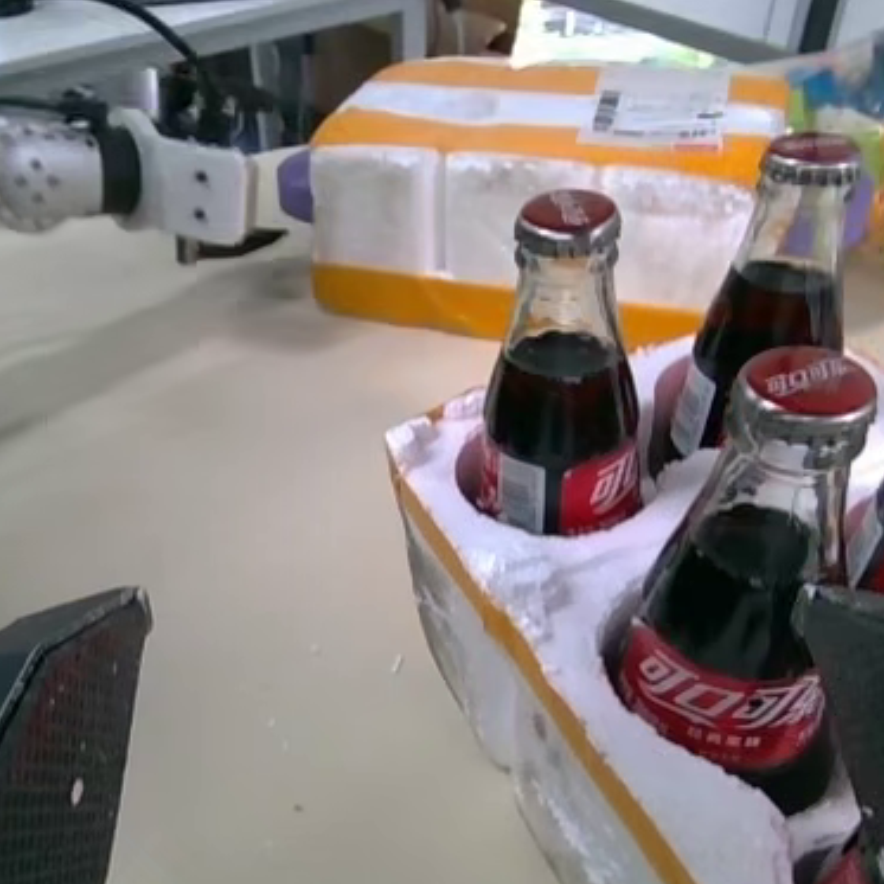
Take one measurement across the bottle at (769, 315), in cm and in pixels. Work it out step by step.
True span ≈ 4.1 cm
Edges: (718, 292), (839, 348)
Span in the image = sqrt((839 - 718)^2 + (348 - 292)^2) = 133 px
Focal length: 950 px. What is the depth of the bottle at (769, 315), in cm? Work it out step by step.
Depth = focal length * true span / span in the image = 950 * 4.1 / 133 = 29.3 cm
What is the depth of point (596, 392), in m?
0.267
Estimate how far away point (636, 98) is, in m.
0.512
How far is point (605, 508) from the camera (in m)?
0.286
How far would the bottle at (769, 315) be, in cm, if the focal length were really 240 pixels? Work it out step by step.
Depth = focal length * true span / span in the image = 240 * 4.1 / 133 = 7.4 cm
